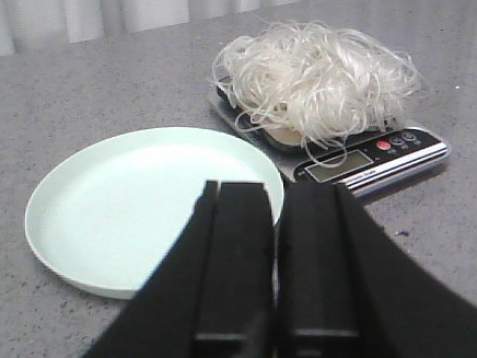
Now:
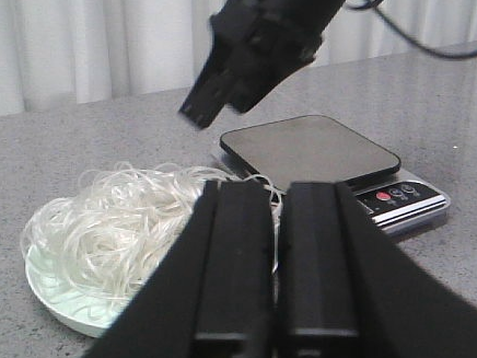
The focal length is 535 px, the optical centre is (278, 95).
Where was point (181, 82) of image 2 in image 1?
[175, 18]
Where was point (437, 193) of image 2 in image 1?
[437, 140]
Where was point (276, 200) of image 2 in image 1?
[275, 151]
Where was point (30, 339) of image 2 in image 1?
[33, 297]
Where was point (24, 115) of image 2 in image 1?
[15, 57]
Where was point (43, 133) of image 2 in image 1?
[36, 76]
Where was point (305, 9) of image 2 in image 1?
moved
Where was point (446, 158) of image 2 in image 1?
[448, 99]
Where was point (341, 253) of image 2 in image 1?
on the gripper
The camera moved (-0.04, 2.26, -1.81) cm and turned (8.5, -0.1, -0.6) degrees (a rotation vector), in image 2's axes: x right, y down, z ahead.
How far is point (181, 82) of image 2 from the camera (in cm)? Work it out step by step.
Same point in image 1: (175, 18)
Lens distortion: small
With the camera's turn undone = (175, 18) rotated by (-8.5, 0.1, 0.6) degrees = (177, 97)
Disparity in y = 97 - 82 = 15 px
Pixels from centre = 97 - 95 = 2 px
Depth = (focal length * move down - pixels from centre * move ahead) / disparity = (535 * 2.26 - 2 * (-1.81)) / 15 = (1209.1 - (-3.62)) / 15 = 1212.72 / 15 = 80.8 cm
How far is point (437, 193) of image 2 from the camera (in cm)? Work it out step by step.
Same point in image 1: (437, 140)
Lens distortion: small
With the camera's turn undone = (437, 140) rotated by (-8.5, 0.1, 0.6) degrees = (441, 223)
Disparity in y = 223 - 193 = 30 px
Pixels from centre = 223 - 95 = 128 px
Depth = (focal length * move down - pixels from centre * move ahead) / disparity = (535 * 2.26 - 128 * (-1.81)) / 30 = (1209.1 - (-231.68)) / 30 = 1440.78 / 30 = 48.0 cm
